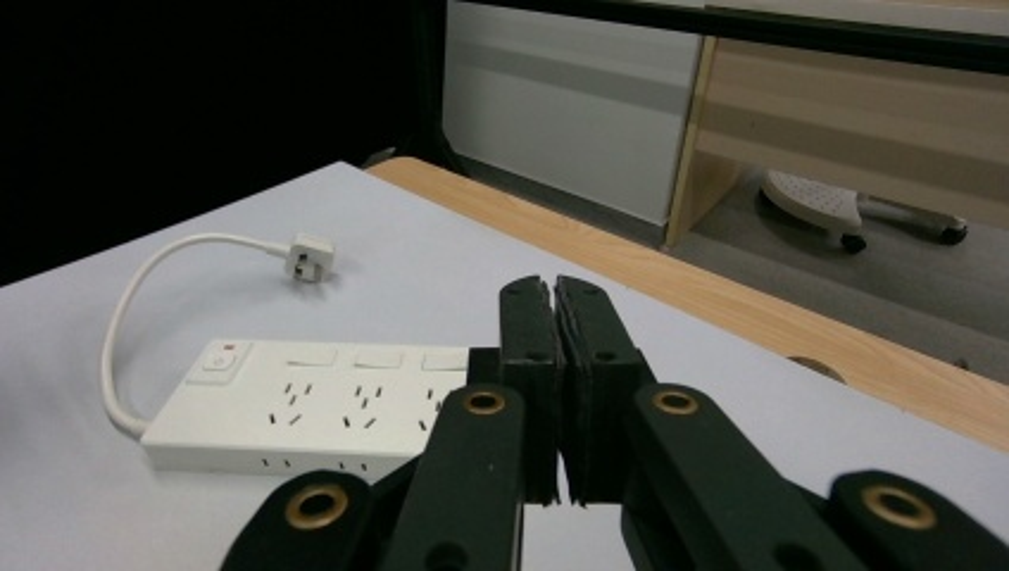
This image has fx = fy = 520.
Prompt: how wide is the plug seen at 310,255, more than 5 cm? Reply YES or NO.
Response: NO.

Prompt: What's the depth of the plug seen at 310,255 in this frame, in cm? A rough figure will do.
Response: 42

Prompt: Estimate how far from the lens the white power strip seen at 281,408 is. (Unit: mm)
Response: 304

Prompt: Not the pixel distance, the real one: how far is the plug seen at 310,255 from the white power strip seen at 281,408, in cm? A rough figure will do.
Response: 16

